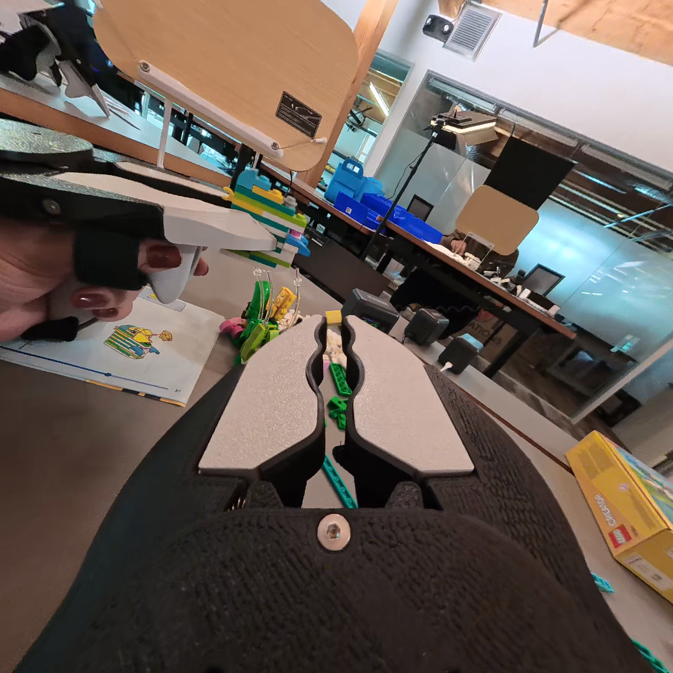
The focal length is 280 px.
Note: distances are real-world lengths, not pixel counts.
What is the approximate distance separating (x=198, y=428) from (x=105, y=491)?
107 millimetres

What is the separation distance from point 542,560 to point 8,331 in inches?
9.32

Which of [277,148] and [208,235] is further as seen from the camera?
[277,148]

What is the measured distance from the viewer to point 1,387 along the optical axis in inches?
5.79

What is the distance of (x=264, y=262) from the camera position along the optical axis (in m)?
0.169

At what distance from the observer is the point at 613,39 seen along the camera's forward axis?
2549 mm

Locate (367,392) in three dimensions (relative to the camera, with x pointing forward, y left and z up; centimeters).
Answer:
(8.4, -0.9, -1.7)

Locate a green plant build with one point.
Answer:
(258, 324)

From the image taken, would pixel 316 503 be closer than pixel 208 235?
No

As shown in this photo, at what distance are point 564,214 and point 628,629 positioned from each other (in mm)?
3897

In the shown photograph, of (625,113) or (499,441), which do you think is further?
(625,113)

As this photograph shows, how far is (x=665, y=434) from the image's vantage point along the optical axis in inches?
129.08

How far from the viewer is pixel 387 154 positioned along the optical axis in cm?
368.8

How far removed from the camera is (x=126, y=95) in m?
2.778

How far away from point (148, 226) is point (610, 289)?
13.745ft

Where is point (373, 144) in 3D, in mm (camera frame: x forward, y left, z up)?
(3659, -475, 2487)

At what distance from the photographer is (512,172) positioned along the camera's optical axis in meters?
1.308

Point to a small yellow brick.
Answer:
[332,316]

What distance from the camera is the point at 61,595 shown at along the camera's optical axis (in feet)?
0.338

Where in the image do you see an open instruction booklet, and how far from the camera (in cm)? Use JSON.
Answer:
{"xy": [127, 346], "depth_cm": 20.7}
